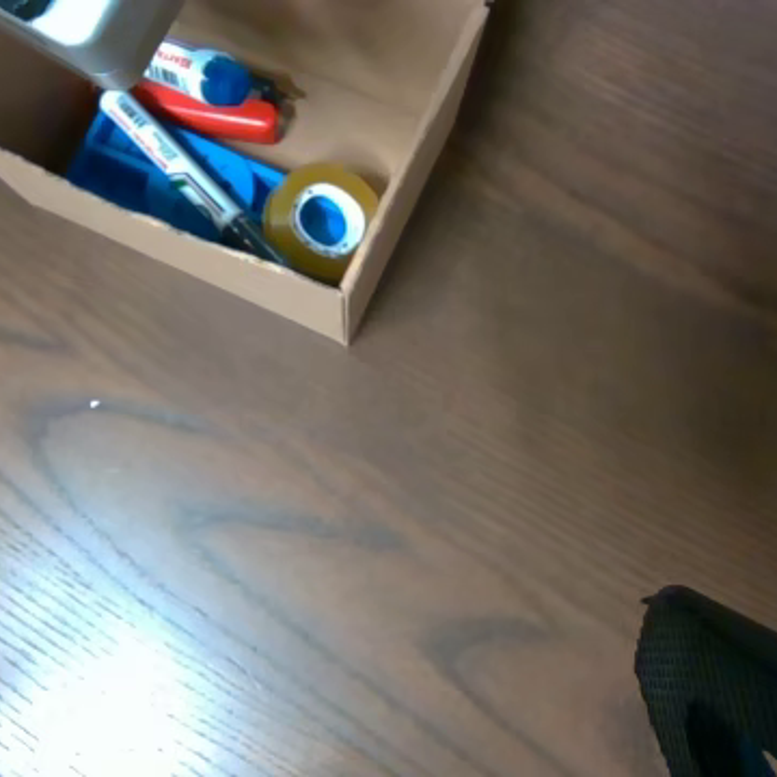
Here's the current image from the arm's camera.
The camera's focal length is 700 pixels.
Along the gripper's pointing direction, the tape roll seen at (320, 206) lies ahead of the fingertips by 270 mm.
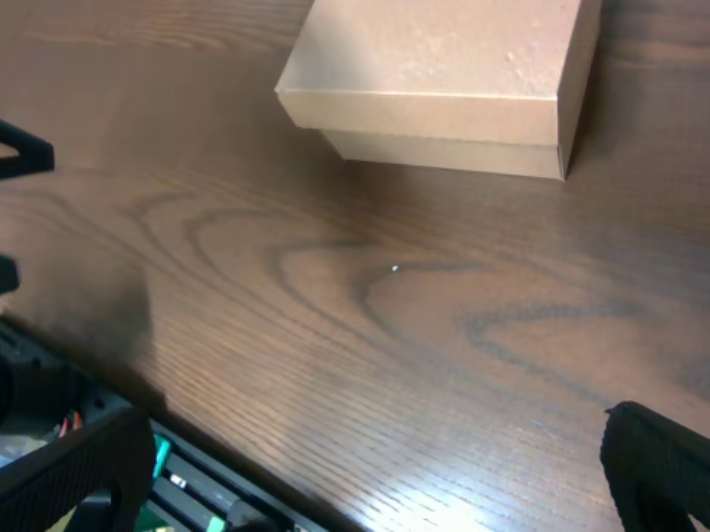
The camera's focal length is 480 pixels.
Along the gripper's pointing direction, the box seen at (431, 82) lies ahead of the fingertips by 242 mm.
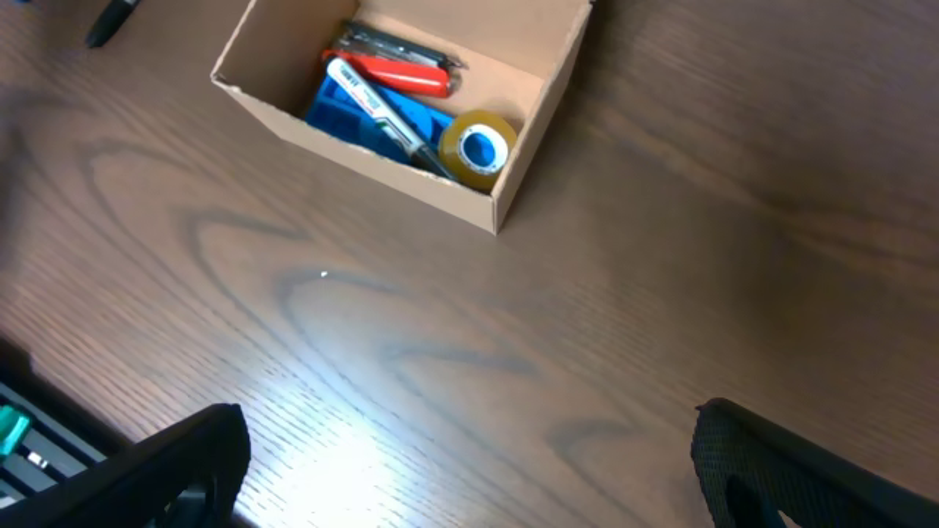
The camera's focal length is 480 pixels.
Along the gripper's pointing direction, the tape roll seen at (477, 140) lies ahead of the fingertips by 270 mm.
